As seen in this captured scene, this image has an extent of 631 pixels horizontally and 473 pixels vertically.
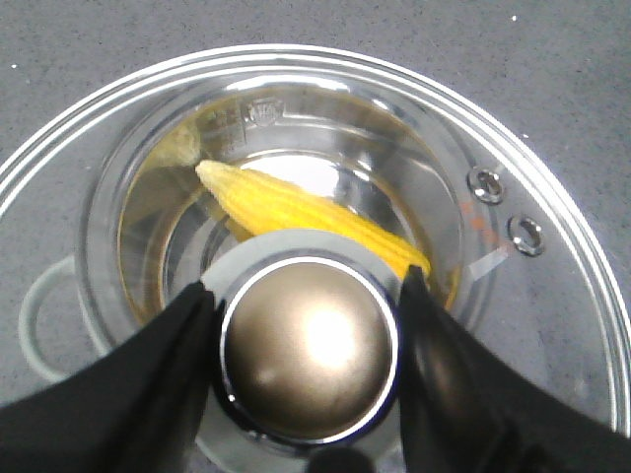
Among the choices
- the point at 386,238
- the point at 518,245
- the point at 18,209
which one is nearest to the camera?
the point at 518,245

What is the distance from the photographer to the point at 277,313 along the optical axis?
10.8cm

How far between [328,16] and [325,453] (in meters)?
0.554

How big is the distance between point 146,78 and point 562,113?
17.65 inches

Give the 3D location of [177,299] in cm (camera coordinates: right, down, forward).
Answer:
(-3.0, 1.8, 10.4)

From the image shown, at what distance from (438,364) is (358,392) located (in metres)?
0.021

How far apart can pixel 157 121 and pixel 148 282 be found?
101 mm

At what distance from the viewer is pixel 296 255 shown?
11.4 cm

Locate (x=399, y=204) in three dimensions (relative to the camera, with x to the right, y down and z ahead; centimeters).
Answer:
(6.3, -0.8, 36.3)

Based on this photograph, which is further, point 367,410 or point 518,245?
point 518,245

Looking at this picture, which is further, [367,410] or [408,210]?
[408,210]

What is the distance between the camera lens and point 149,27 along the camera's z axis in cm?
54.4

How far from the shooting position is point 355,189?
37.1cm

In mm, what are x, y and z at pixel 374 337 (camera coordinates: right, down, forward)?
(13, 27, 107)

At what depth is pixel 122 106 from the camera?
19.4 cm

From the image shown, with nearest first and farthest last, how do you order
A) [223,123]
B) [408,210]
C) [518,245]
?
[518,245] → [223,123] → [408,210]

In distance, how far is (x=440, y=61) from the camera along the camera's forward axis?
535mm

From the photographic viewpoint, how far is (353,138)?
0.354 m

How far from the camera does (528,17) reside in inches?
22.76

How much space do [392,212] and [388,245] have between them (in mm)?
68

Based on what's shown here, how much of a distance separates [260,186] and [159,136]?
2.92 inches

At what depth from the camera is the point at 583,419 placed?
0.069 meters
